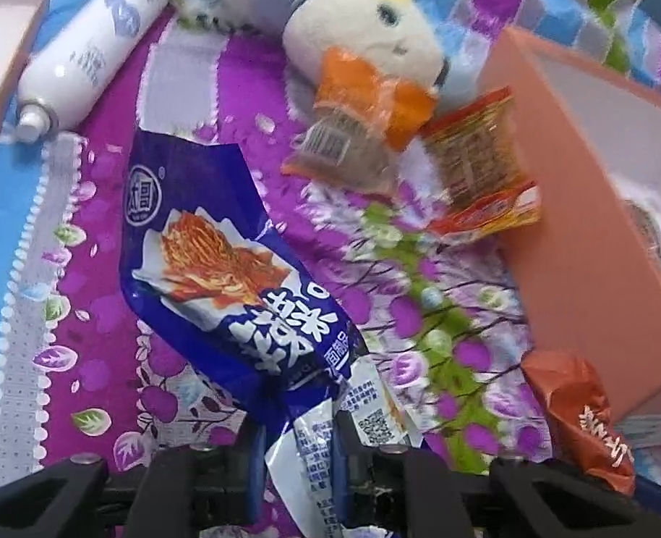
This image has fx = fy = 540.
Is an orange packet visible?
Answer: yes
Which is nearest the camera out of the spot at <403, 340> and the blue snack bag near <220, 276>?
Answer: That would be the blue snack bag near <220, 276>.
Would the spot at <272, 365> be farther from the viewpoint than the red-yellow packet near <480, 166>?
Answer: no
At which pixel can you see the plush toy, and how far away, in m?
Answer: <344, 15>, 0.401m
